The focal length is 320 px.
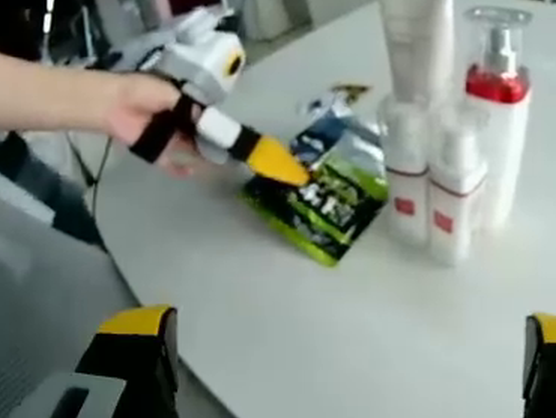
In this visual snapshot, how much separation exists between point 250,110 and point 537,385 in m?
0.504

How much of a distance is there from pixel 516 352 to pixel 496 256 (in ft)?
0.255

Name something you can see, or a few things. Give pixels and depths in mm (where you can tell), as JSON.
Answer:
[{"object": "red collar", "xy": [498, 86], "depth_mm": 132}, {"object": "tall white tube", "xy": [417, 33], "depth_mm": 149}, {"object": "flat green-and-blue packet", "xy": [329, 194], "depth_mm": 271}, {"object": "grey chair", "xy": [8, 349]}]

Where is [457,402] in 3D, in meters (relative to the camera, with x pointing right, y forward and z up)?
(0.097, 0.142, -0.120)

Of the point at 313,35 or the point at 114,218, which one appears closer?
the point at 114,218

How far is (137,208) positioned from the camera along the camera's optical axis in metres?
0.410

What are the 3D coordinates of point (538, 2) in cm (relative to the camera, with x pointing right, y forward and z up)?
(75.8, 55.7, 61.4)

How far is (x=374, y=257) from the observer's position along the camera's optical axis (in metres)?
0.236

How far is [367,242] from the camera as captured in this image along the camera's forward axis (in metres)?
0.248

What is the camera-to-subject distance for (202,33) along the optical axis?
0.849ft

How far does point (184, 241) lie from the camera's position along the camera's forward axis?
0.329m

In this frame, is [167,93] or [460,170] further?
[167,93]

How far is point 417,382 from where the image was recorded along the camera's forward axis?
0.162 m

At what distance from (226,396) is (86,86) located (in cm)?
27.6

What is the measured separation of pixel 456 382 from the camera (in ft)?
0.494

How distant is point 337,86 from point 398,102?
32.1 cm

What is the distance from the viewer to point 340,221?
0.260 metres

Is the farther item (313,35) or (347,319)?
(313,35)
